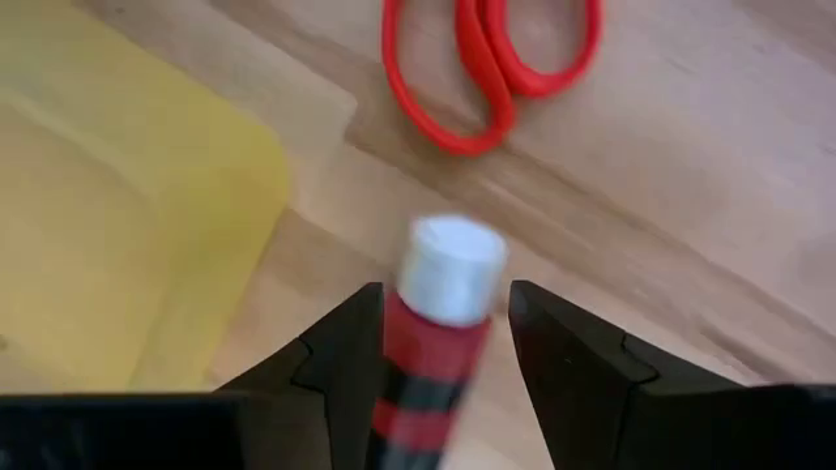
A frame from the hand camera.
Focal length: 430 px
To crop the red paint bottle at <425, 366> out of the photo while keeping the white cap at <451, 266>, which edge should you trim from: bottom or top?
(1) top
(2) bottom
2
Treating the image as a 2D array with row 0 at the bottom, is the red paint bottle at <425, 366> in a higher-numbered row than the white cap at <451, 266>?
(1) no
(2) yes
1
